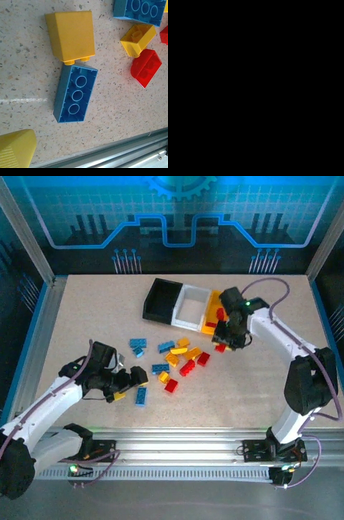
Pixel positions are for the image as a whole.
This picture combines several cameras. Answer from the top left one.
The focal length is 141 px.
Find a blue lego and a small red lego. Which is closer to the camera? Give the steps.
Blue lego: pixel (75, 92), depth ~ 15.4 cm
Small red lego: pixel (146, 68), depth ~ 20.0 cm
Comparison: 15.4 < 20.0
Closer: blue lego
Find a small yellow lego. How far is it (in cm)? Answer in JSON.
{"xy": [138, 39], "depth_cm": 16.9}
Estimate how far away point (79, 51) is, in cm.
12.3
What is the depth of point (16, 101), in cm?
13.9
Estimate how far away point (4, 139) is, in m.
0.074
